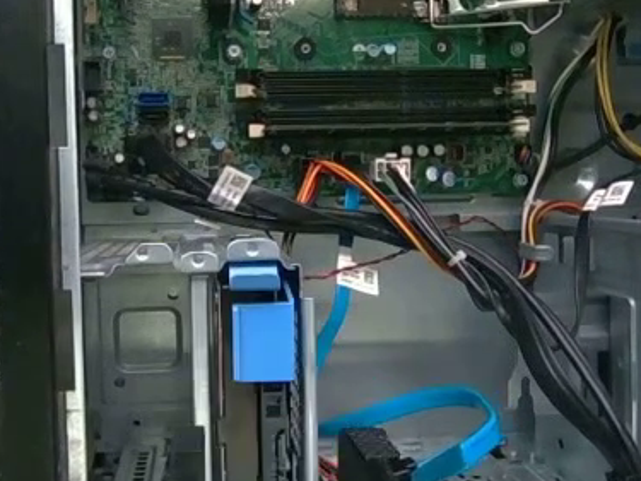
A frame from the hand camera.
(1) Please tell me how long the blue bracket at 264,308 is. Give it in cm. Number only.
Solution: 4.0
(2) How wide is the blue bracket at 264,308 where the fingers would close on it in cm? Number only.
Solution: 2.1
